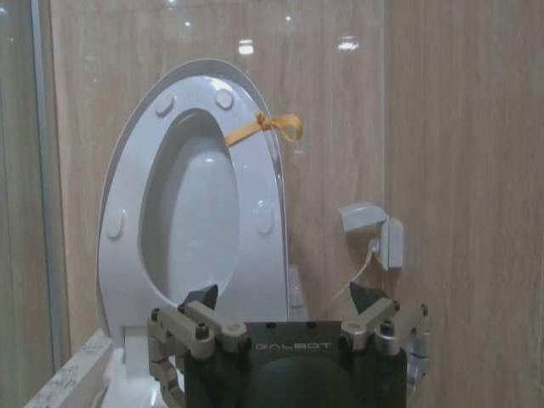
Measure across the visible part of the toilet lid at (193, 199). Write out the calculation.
Physical span ≈ 34.0 cm
Endpoints: (102, 204), (282, 196)
Apparent span = √((282 − 102)² + (204 − 196)²) = 180 px
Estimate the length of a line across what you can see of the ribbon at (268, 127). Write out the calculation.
Physical span ≈ 11.8 cm
Endpoints: (238, 129), (302, 125)
Apparent span = √((302 − 238)² + (129 − 125)²) = 64 px
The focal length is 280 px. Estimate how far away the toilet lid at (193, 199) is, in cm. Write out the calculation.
Depth = focal length × physical span ÷ apparent span = 280 × 34.0 ÷ 180 = 52.9 cm
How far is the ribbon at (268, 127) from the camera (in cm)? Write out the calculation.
Depth = focal length × physical span ÷ apparent span = 280 × 11.8 ÷ 64 = 51.6 cm
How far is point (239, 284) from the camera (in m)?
0.465
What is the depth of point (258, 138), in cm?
49.4
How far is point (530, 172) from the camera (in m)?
0.322
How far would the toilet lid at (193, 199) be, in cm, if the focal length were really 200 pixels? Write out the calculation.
Depth = focal length × physical span ÷ apparent span = 200 × 34.0 ÷ 180 = 37.8 cm
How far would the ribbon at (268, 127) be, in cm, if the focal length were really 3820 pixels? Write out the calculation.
Depth = focal length × physical span ÷ apparent span = 3820 × 11.8 ÷ 64 = 704.3 cm
